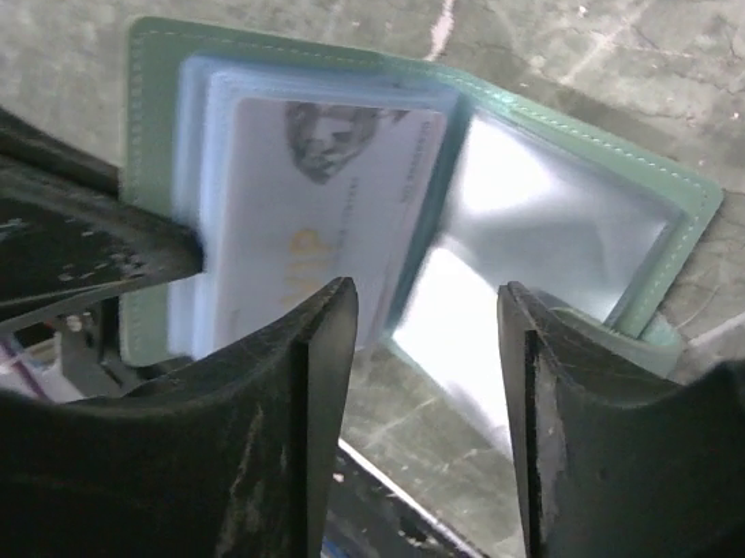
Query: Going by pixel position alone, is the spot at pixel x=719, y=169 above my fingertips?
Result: yes
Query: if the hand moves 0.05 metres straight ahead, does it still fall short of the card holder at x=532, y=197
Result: no
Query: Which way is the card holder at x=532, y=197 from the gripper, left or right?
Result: right
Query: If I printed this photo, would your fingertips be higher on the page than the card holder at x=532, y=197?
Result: no
